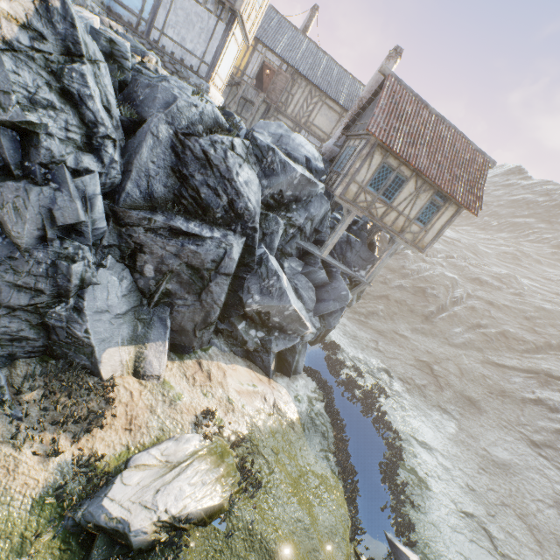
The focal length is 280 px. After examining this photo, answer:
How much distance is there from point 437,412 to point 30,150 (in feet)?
84.8

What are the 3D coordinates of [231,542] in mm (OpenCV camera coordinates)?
(-1207, 6515, 6961)

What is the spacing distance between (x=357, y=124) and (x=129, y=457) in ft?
57.0

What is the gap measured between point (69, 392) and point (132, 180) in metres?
5.78

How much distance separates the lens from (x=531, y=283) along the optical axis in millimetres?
48906

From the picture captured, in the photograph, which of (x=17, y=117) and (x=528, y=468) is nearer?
(x=17, y=117)

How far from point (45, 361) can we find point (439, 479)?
62.5 feet

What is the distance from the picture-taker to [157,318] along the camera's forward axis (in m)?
9.20

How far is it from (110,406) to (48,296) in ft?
10.6

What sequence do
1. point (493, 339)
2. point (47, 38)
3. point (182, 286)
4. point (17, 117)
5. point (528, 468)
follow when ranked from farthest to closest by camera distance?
1. point (493, 339)
2. point (528, 468)
3. point (182, 286)
4. point (47, 38)
5. point (17, 117)

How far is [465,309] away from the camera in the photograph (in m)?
34.6

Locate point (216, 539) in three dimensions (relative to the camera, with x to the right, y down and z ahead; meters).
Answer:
(-1.55, 6.32, 6.82)

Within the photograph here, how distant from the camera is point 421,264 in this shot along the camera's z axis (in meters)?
40.4

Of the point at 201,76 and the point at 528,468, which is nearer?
the point at 201,76

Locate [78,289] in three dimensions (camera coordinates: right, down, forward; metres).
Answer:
(-5.13, 0.23, 7.12)

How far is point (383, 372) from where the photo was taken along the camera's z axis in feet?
74.2

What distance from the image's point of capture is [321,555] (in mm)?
8383

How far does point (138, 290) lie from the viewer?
351 inches

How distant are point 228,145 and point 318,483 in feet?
41.7

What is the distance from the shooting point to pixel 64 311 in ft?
22.5

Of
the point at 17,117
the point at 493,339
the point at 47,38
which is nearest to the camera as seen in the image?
the point at 17,117

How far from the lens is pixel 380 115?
42.5 feet

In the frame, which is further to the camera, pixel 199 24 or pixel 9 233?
pixel 199 24
